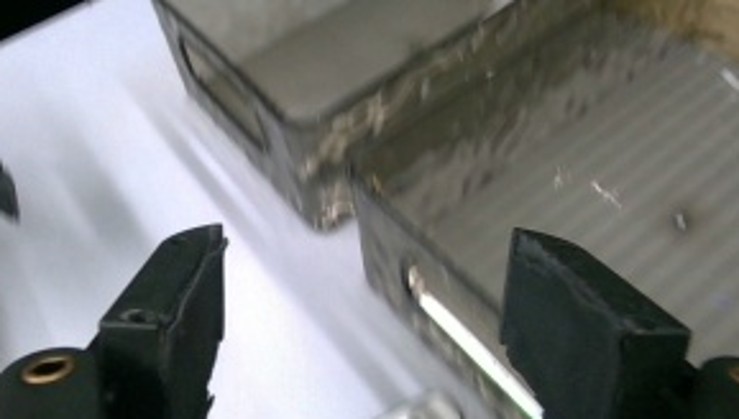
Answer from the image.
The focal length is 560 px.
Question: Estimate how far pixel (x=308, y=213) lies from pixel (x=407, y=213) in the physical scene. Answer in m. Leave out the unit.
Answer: 0.049

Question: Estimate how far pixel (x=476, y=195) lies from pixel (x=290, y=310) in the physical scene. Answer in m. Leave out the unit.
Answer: 0.109

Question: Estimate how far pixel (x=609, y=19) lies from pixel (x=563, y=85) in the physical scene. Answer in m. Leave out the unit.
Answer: 0.034

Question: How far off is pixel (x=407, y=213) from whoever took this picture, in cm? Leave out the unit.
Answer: 25.4

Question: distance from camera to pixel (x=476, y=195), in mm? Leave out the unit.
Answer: 285

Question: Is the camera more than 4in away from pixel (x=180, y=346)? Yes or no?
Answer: no

